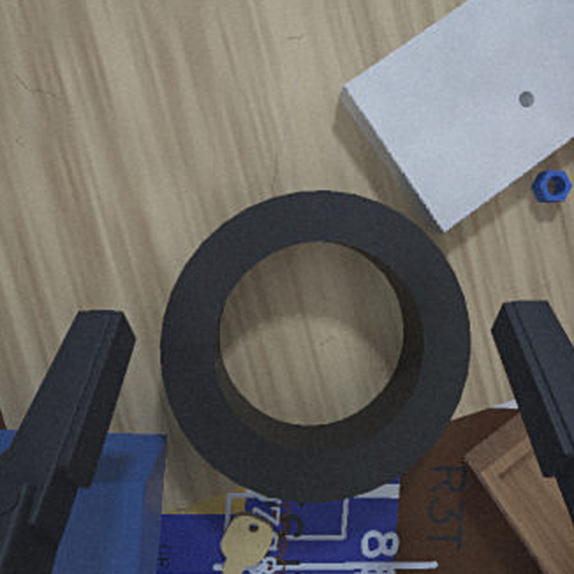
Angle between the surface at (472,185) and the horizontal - 0°
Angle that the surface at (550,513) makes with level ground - 0°
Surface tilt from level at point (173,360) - 0°
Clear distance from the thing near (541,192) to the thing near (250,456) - 6 cm
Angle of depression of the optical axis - 83°
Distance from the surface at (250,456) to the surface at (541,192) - 16 cm
